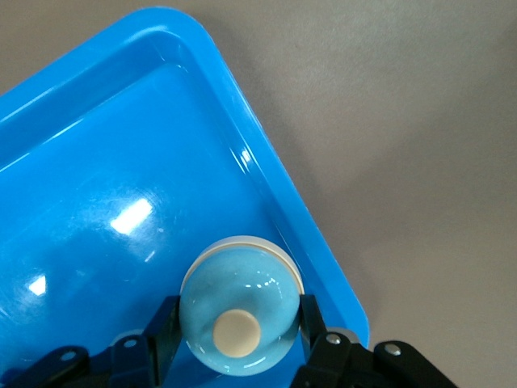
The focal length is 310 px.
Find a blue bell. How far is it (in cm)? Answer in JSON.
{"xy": [239, 310], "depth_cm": 12.4}
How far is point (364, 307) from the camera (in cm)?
23.6
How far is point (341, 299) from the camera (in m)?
0.202
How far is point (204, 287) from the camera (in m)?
0.132
